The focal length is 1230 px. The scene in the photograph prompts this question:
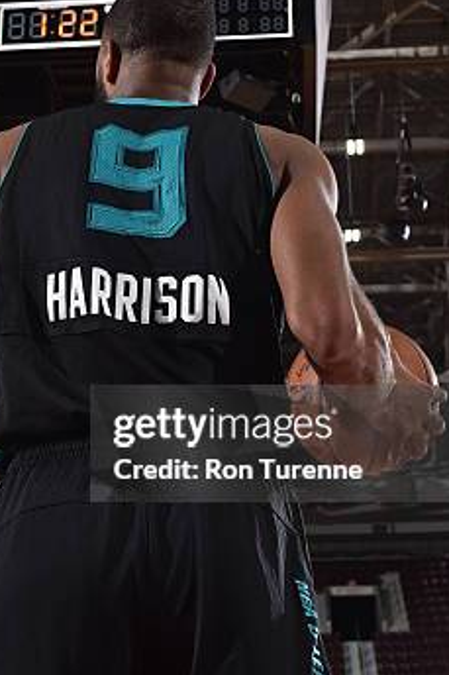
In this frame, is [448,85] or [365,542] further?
[365,542]

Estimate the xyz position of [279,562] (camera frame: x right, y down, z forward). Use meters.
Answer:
(0.06, 0.26, 1.44)

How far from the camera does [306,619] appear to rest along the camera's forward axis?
4.73ft

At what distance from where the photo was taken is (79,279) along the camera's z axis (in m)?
1.51

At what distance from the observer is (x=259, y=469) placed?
1503 millimetres

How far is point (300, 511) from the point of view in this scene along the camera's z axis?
1.59 m

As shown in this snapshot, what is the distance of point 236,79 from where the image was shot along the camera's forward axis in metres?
3.85

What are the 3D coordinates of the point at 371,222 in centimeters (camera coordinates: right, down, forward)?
(143, -112, 1198)

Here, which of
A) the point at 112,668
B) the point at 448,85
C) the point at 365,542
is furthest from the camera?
the point at 365,542

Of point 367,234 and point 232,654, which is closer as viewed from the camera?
point 232,654

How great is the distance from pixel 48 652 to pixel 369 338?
1.81 ft

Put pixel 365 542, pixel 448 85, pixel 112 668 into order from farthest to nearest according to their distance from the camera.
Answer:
pixel 365 542, pixel 448 85, pixel 112 668

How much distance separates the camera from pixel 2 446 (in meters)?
1.53

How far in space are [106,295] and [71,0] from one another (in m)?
2.55

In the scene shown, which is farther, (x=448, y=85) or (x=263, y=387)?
(x=448, y=85)

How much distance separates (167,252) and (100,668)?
1.63 feet

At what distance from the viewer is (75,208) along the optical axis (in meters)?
1.55

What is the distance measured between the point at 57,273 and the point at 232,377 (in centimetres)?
25

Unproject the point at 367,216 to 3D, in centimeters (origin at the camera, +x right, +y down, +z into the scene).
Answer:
(142, -120, 1222)

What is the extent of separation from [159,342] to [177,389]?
0.06 metres

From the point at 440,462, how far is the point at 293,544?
461mm

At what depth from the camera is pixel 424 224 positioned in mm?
12900

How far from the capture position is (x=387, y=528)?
25.8 meters
